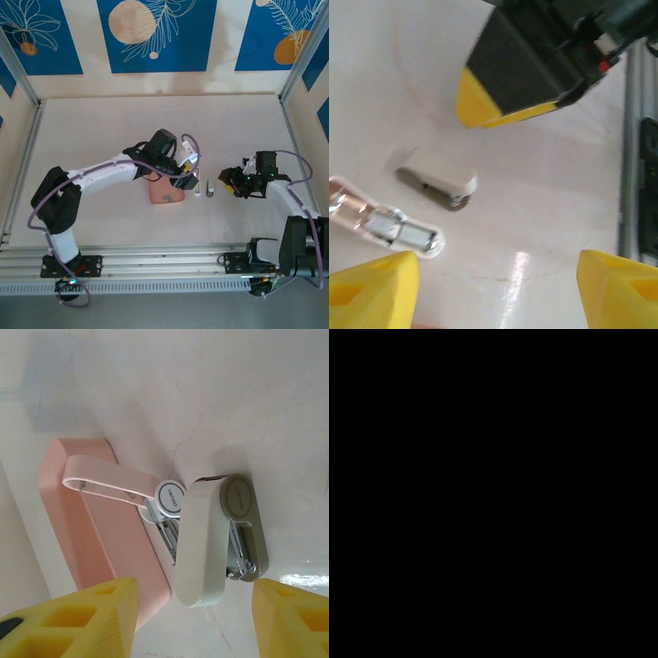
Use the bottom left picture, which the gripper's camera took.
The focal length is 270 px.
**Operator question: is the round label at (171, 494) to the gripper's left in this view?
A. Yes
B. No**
A

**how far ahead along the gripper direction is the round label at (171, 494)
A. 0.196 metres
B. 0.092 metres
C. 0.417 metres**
B

